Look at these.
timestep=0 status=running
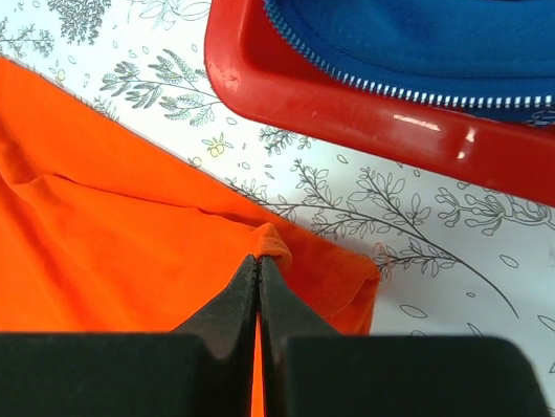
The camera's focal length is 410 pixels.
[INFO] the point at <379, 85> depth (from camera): 13.3 centimeters
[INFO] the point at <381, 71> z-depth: 13.4 centimeters
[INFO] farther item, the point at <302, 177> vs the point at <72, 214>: the point at <72, 214>
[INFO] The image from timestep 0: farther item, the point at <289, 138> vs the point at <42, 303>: the point at <42, 303>
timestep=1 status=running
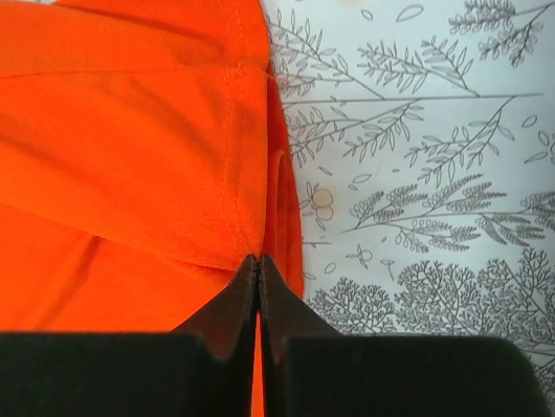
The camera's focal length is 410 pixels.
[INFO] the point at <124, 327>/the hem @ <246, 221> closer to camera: the hem @ <246, 221>
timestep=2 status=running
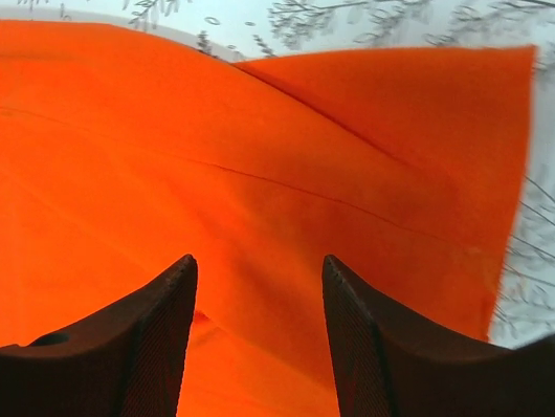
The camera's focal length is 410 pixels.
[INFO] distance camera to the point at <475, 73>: 14.9 centimeters
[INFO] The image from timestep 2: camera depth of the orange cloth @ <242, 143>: 18.2 centimeters
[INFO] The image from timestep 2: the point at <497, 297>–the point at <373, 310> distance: 10.5 centimeters
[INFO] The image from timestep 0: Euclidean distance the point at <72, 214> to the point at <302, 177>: 15.6 centimeters
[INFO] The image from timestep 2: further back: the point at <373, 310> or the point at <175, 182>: the point at <175, 182>
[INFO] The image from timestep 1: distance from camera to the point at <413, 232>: 20.3 centimeters
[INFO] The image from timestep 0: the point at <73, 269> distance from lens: 26.1 centimeters
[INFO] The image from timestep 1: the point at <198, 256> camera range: 20.9 centimeters
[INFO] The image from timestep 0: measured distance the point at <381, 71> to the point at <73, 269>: 22.5 centimeters
